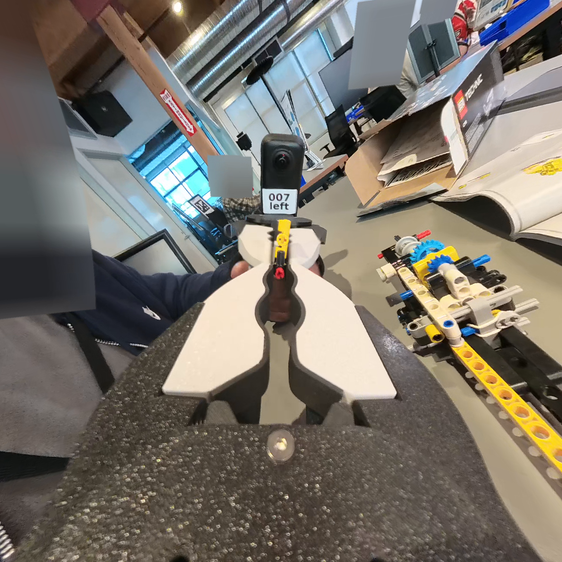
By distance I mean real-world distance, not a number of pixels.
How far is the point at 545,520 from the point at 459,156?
0.369m

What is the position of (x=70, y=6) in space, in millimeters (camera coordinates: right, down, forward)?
(-1903, -2477, 2131)

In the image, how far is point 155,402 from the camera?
0.061 meters

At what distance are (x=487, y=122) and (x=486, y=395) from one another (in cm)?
45.5

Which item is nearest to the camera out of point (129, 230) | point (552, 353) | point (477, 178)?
point (552, 353)

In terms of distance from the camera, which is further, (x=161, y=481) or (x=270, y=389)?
(x=270, y=389)

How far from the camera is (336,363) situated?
0.237 feet

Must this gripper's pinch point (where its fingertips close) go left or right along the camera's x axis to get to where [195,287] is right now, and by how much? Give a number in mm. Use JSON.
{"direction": "left", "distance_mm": 137}

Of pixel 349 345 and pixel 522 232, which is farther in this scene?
pixel 522 232

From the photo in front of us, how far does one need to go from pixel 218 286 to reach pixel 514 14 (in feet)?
8.285

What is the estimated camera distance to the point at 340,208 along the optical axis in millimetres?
519

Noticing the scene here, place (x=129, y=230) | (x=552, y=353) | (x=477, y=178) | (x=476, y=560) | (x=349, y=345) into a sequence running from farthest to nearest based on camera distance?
(x=129, y=230)
(x=477, y=178)
(x=552, y=353)
(x=349, y=345)
(x=476, y=560)

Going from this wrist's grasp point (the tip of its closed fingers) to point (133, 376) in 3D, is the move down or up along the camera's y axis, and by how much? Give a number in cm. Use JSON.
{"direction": "down", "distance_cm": 3.6}

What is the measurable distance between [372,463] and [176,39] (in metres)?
5.324

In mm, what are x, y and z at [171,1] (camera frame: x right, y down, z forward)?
(-1426, -3661, 3083)

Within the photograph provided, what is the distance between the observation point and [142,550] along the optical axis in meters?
0.037

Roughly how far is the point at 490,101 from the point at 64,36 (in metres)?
3.623

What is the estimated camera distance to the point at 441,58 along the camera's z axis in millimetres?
1465

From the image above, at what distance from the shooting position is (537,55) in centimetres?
250.4

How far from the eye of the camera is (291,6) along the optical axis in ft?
12.462

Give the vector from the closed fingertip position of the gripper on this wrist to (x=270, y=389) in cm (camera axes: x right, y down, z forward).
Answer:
(-0.9, 11.3, 8.1)

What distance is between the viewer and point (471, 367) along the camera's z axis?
11.9cm

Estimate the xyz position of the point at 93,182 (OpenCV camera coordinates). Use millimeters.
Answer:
(-2151, -1125, 2700)

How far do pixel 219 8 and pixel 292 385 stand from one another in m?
5.175

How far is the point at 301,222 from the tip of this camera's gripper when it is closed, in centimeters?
11.2

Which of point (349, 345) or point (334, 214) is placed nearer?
point (349, 345)

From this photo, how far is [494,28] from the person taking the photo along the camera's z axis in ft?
5.094
